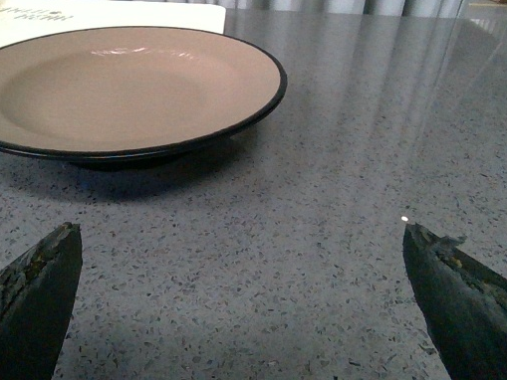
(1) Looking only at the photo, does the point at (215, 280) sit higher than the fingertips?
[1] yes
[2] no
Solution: [2] no
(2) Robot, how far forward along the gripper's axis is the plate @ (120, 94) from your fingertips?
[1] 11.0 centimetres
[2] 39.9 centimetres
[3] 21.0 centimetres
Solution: [3] 21.0 centimetres
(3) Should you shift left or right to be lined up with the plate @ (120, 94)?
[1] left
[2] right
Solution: [1] left
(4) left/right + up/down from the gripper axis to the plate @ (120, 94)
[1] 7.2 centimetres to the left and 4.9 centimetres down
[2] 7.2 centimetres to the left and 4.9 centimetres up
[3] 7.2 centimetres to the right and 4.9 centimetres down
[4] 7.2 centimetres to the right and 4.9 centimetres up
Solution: [1] 7.2 centimetres to the left and 4.9 centimetres down
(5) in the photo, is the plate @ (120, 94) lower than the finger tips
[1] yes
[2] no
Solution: [2] no
